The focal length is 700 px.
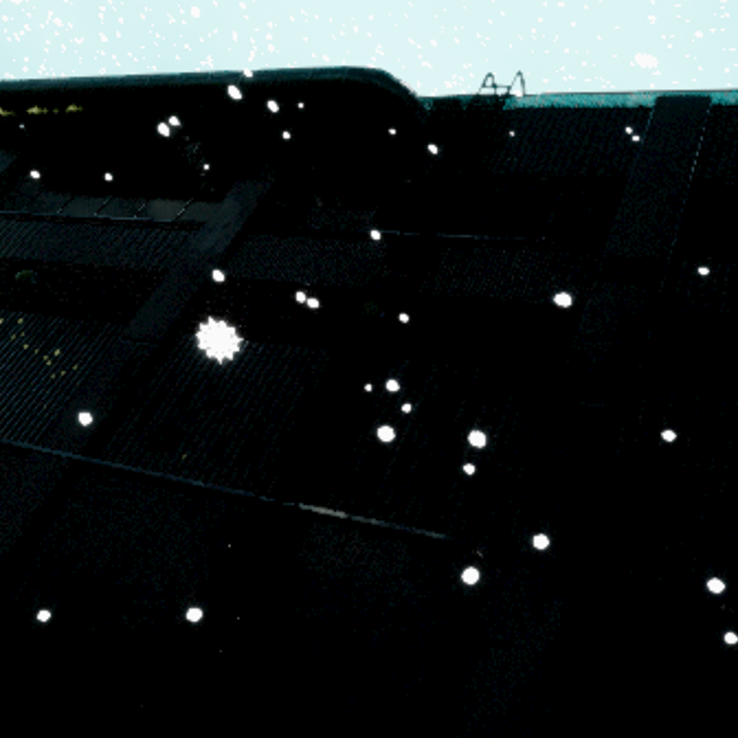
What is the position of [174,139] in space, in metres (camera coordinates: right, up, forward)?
(-4.48, 5.22, 18.42)

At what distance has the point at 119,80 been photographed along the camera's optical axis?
17.7m

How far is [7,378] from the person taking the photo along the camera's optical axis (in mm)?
13734

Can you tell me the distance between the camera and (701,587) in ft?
24.3

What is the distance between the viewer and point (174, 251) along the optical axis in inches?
595

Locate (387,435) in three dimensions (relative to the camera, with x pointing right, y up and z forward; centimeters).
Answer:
(16, -53, 519)

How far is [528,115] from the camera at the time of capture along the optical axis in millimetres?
14987

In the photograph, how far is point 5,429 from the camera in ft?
41.9

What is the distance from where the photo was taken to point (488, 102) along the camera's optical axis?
50.6ft

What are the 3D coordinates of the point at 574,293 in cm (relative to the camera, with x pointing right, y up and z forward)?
(330, 111, 1119)

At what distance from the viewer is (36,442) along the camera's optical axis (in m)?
12.3

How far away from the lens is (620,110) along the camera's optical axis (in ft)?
46.6
